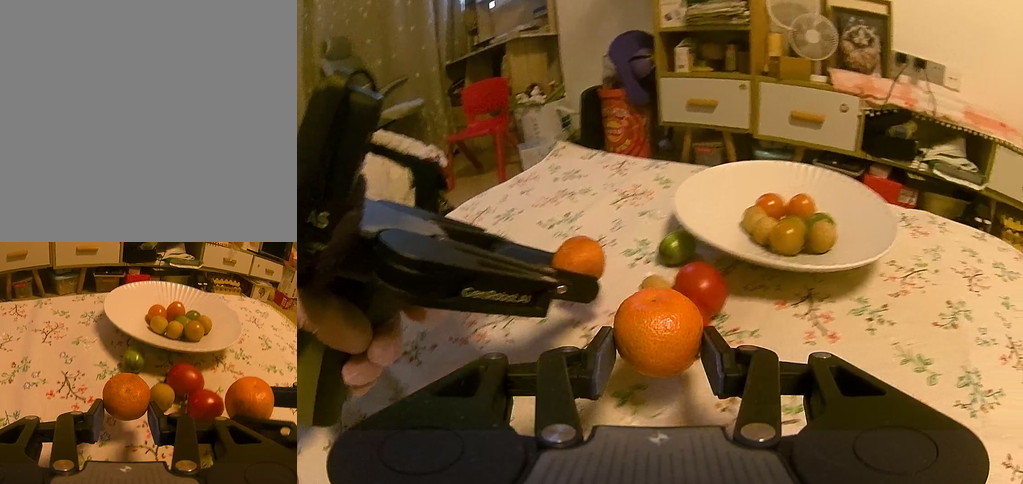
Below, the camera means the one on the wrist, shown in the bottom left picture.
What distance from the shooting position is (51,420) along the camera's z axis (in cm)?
17.8

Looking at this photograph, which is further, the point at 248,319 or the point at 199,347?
the point at 248,319

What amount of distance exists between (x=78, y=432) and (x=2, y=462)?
0.05m

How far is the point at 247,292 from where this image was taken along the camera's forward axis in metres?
1.53

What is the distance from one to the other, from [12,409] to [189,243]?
137.8 centimetres

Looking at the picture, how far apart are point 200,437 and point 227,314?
0.904ft

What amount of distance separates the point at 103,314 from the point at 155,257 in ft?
3.13

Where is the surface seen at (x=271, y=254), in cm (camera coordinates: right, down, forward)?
(102.6, -85.1, 129.6)

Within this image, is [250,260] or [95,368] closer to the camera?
[95,368]

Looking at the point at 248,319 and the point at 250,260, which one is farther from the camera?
the point at 250,260

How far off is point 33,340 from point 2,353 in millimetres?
48

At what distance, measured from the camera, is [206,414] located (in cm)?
18.5

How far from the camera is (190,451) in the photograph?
7.0 cm

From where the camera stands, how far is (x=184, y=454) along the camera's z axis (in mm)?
68

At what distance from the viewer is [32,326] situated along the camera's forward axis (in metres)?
0.28

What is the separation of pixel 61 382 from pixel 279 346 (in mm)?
370

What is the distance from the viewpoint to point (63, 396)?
0.20 metres

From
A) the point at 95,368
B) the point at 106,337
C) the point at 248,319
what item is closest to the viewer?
the point at 95,368

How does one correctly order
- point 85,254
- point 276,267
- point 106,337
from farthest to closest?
point 276,267
point 85,254
point 106,337

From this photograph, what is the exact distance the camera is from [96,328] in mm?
299

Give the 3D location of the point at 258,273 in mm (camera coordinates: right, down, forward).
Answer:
(913, -706, 1405)

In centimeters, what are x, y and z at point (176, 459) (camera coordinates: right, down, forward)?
(1.0, 3.3, 6.6)

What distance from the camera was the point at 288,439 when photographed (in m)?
0.10
